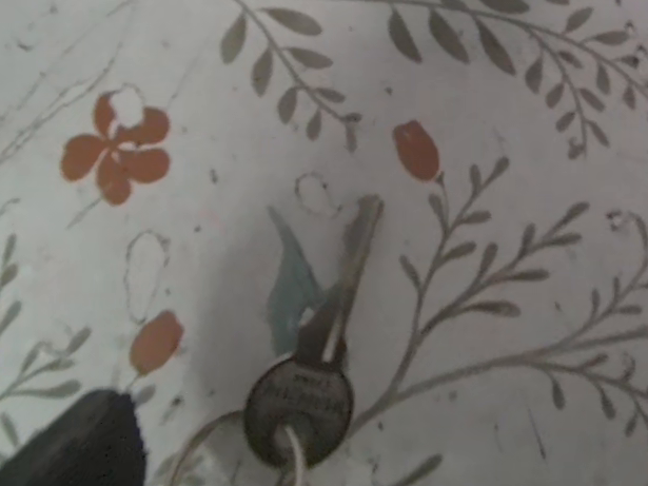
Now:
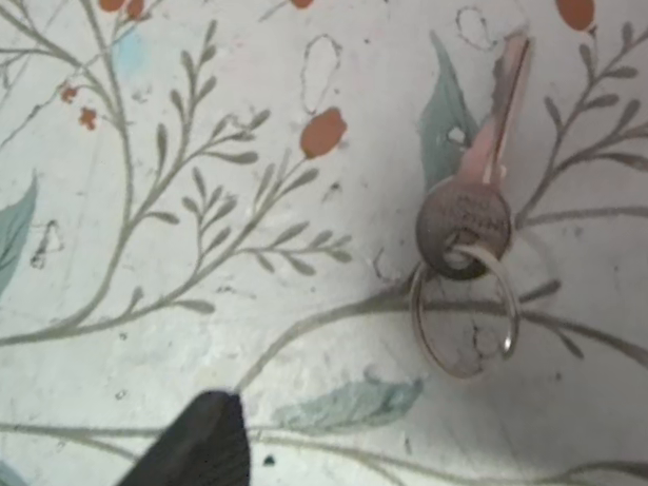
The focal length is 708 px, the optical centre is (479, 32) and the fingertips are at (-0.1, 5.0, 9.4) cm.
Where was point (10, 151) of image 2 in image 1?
out of view
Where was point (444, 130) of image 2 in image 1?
[295, 312]
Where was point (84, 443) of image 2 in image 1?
out of view
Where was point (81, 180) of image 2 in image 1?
out of view
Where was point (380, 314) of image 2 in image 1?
out of view
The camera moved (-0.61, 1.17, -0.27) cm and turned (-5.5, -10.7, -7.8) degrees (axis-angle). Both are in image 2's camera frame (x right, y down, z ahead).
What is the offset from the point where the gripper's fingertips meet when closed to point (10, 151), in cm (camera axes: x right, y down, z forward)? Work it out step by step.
Match in image 1: out of view, so can't triangulate
Depth ≈ 13.6 cm
Right of the camera ≈ -9.0 cm
Down from the camera ≈ 2.1 cm
Offset = (right, down, depth) − fingertips = (-9.0, 2.1, 13.6) − (-0.1, 5.0, 9.4) = (-8.9, -2.9, 4.2) cm
If I closed now, would that point be between the fingertips? no
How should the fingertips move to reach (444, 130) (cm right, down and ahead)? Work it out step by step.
Match in image 1: (295, 312)
Lens distortion: small, but non-square pixels can throw off triangulation
Depth ≈ 12.2 cm
Right of the camera = (x − centre x) × depth / focal length = (444 − 479) × 12.2 / 708 = -0.6 cm
Down from the camera = (y − centre y) × depth / focal length = (130 − 32) × 12.2 / 708 = 1.7 cm
Offset = (right, down, depth) − fingertips = (-0.6, 1.7, 12.2) − (-0.1, 5.0, 9.4) = (-0.5, -3.3, 2.8) cm
If I closed now, would that point be between the fingertips? no
